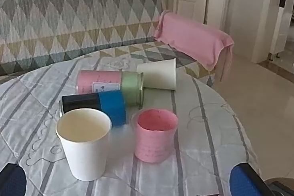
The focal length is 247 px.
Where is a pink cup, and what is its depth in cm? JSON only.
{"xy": [154, 135], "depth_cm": 34.0}
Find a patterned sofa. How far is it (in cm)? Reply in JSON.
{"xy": [60, 23], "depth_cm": 145.8}
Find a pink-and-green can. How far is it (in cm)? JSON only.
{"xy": [112, 83], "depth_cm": 47.5}
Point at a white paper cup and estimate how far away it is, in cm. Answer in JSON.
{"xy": [84, 143], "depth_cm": 28.8}
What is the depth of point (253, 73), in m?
2.273
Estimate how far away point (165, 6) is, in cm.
186.8
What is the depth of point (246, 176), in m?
0.092
